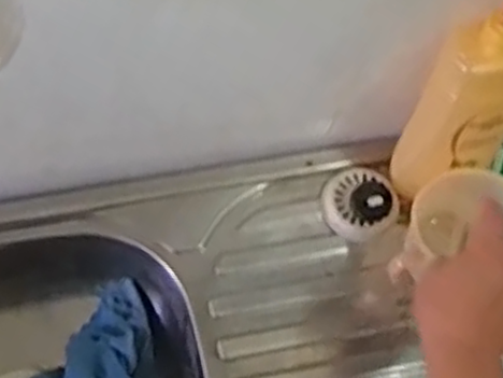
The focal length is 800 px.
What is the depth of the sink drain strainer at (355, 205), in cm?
76.5
